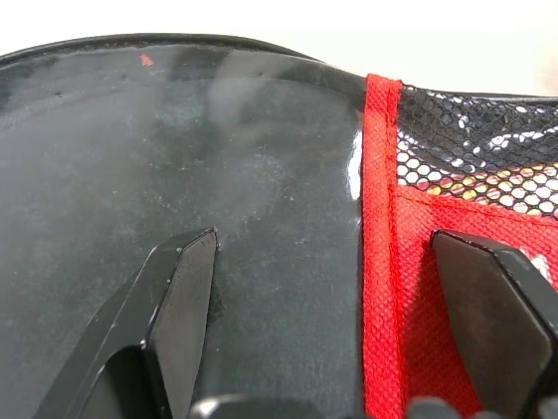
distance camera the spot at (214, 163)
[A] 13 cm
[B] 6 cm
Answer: A
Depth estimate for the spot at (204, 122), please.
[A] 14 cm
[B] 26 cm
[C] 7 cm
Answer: A
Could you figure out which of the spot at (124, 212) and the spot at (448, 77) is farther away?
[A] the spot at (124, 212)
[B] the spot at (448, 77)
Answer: B
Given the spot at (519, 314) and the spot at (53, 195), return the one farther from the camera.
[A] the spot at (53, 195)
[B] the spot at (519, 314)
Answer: A
